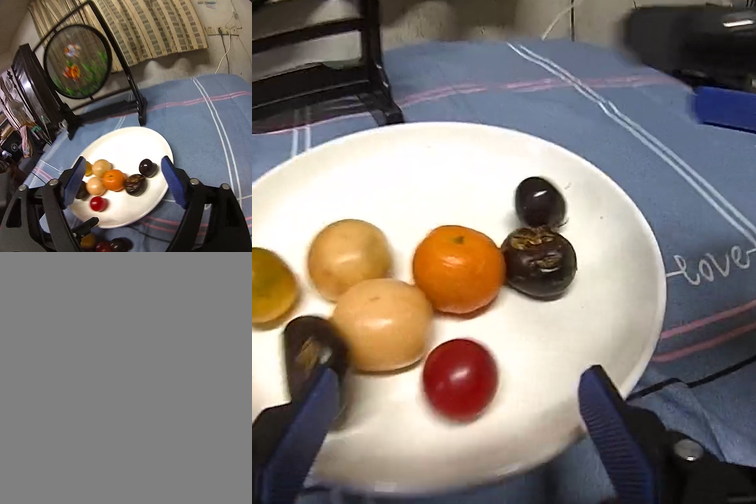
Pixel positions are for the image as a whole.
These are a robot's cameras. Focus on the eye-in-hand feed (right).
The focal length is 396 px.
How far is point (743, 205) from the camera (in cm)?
26.1
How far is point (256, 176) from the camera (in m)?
0.299
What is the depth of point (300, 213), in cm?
24.8
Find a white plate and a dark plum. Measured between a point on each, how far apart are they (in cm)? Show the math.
White plate: pixel (611, 218), depth ≈ 22.1 cm
Dark plum: pixel (541, 200), depth ≈ 22.1 cm
Offset across the image ≈ 4.5 cm
Depth offset = 22.1 − 22.1 = 0.0 cm
Total distance = √(offset across the image² + depth offset²) = √(4.5² + 0.0²) = 4.5 cm
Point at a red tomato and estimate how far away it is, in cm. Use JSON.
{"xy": [460, 388], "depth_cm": 14.2}
